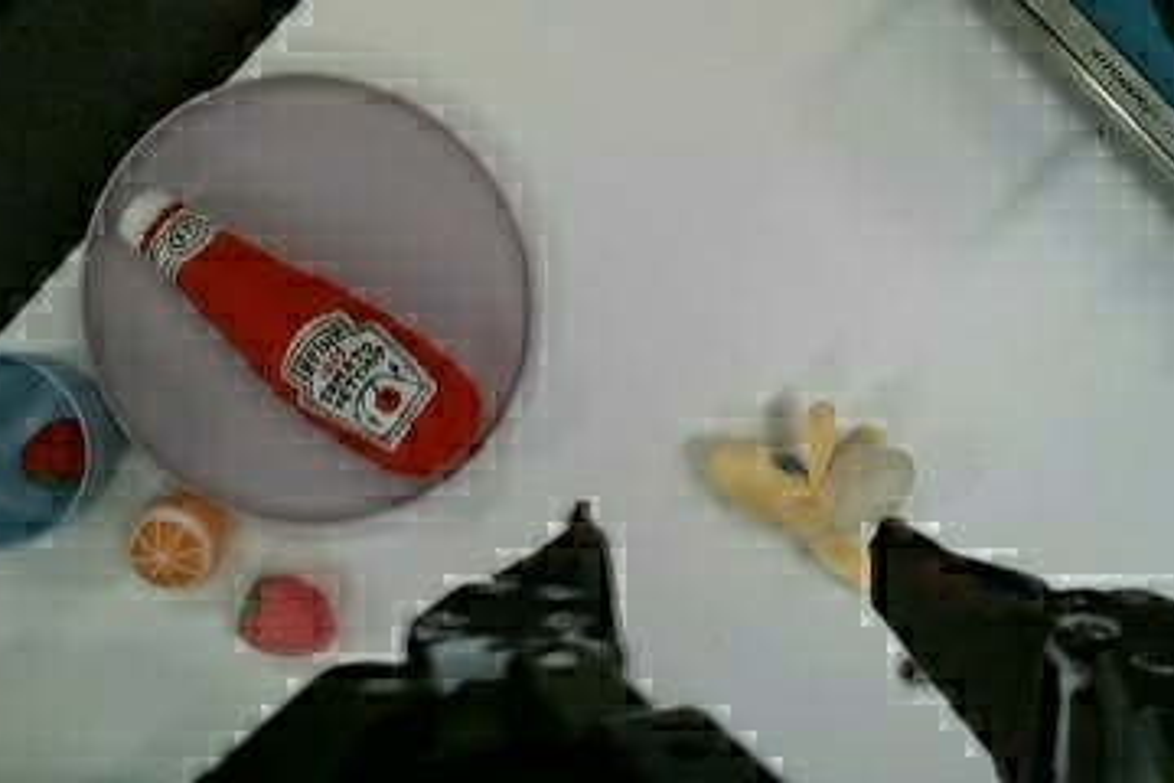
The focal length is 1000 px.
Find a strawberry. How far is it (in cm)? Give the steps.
Location: (285, 614)
Edge pixels: (242, 614), (334, 614)
Size in pixels = 334 - 242 = 92 px
Physical size: about 5.0 cm
Depth = focal length * physical size / size in pixels = 1000 * 5.0 / 92 = 54.3 cm
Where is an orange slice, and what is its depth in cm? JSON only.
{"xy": [177, 543], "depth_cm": 55.3}
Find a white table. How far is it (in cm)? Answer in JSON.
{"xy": [754, 210], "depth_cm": 59.9}
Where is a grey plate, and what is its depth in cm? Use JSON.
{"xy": [220, 181], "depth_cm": 59.1}
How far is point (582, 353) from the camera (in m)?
0.598
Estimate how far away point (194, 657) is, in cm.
59.3
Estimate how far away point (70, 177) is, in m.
1.228
